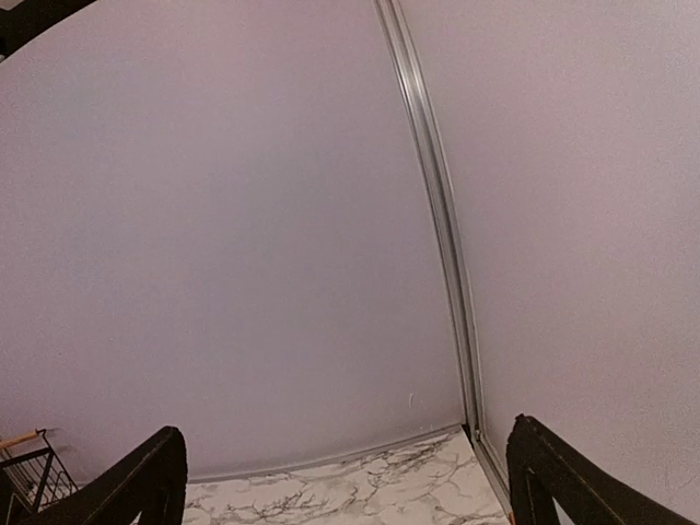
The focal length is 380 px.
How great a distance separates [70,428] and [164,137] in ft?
2.218

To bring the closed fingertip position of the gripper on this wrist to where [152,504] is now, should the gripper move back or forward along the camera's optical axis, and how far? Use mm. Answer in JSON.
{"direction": "back", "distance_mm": 20}

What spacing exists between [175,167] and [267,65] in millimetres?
211

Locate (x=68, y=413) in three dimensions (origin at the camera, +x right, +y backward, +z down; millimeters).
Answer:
(-602, -635, 340)

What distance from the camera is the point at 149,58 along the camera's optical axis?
0.491 metres

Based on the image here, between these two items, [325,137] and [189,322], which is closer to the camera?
[325,137]

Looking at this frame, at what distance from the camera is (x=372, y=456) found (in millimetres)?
645

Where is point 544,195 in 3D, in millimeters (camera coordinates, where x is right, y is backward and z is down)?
(167, -275, -53)

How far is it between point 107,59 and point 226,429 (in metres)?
0.700

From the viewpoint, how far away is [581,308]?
0.256m

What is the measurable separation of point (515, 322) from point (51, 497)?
42.81 inches

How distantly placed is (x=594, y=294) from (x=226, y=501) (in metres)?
0.695

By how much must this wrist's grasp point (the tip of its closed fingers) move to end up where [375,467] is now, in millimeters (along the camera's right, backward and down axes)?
(63, -522, 326)

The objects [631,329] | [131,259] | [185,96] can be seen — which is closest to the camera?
[631,329]

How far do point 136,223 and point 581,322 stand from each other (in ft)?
2.014

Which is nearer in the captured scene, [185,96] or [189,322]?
[185,96]

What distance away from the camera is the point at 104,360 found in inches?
23.99

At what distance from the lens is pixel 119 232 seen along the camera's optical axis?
554mm

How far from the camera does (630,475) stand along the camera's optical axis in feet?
0.640

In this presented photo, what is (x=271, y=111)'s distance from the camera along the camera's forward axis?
52.6cm

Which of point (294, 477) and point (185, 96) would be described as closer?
point (185, 96)

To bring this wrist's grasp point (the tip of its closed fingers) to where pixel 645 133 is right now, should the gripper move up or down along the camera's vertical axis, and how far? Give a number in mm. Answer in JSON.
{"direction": "up", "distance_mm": 118}

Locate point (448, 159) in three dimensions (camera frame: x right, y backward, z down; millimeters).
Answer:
(152, -501, -141)

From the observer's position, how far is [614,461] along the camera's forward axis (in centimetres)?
22.0

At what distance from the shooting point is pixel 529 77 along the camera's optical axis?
0.238 meters

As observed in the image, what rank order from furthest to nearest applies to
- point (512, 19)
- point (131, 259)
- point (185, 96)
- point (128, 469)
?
point (131, 259) > point (185, 96) > point (512, 19) > point (128, 469)

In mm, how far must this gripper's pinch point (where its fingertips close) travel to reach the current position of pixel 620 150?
212
